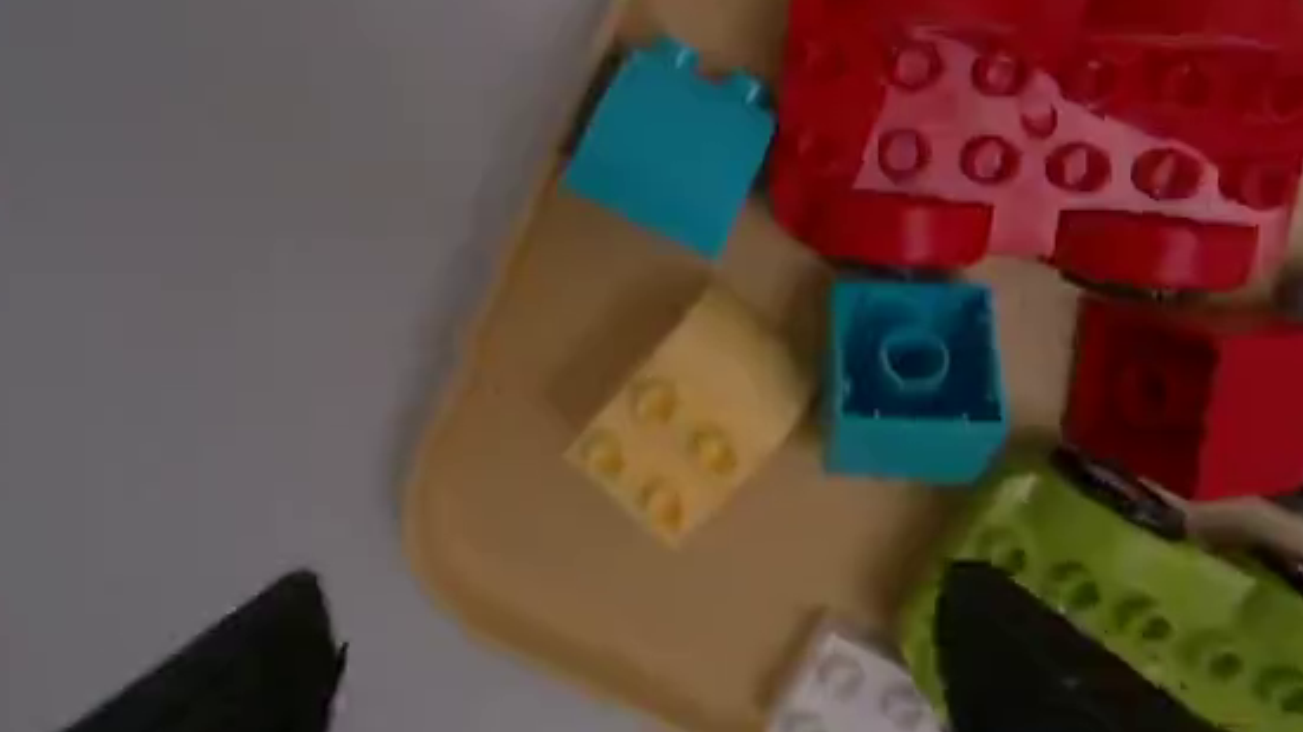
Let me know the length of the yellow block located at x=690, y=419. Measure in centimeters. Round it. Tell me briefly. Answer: close to 5 centimeters
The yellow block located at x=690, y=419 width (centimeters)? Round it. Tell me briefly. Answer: I'd say 3 centimeters.
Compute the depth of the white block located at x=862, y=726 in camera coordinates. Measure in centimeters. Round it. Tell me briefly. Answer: 21 centimeters from the camera.
